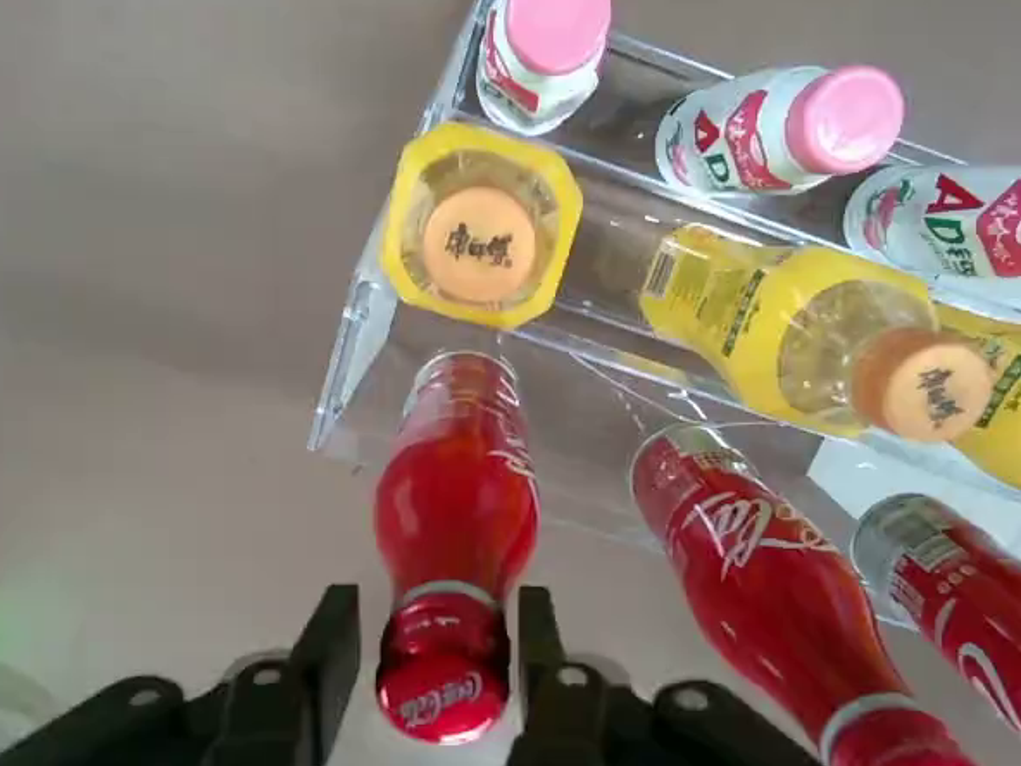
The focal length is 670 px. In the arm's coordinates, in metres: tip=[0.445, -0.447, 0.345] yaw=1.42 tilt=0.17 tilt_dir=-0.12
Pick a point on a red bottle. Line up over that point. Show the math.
Red bottle: pixel (457, 480)
Spot straight below the gripper: (440, 619)
Offset right in the picture: about 0.003 m
Offset up in the picture: about 0.022 m
Picture right, in the arm's axes = (cos(yaw), sin(yaw)) = (cos(1.42), sin(1.42)) = (0.150, 0.989)
Picture up, in the arm's axes = (-sin(yaw), cos(yaw)) = (-0.989, 0.150)
Move = offset right * picture right + offset up * picture up = 0.003 * (0.150, 0.989) + 0.022 * (-0.989, 0.150) = (-0.021, 0.006) m
Target = tip + move = (0.445, -0.447) + (-0.021, 0.006) = (0.424, -0.441) m
Length of the move = sqrt((-0.021)^2 + 0.006^2) = 0.022 m
Lined up before the move (within 0.02 m)? 0.022 >= 0.02, so no
